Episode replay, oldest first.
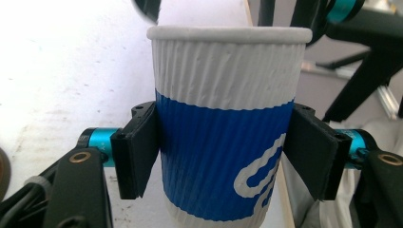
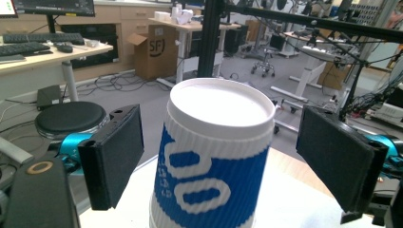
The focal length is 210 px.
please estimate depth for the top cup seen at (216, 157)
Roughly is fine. 4 inches
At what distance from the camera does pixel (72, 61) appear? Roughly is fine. 88 inches
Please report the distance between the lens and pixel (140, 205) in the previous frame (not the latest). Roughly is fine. 7 inches
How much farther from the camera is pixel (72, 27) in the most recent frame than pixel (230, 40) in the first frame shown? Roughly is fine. 80 inches
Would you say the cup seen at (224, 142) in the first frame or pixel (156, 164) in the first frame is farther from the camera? Pixel (156, 164) in the first frame
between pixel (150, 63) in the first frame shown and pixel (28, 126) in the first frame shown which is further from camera Pixel (150, 63) in the first frame shown
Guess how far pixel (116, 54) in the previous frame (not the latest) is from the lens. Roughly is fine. 11 inches
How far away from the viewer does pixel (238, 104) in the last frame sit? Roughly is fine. 5 inches
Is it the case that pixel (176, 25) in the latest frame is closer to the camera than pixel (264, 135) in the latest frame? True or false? False
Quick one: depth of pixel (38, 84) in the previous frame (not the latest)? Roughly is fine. 10 inches
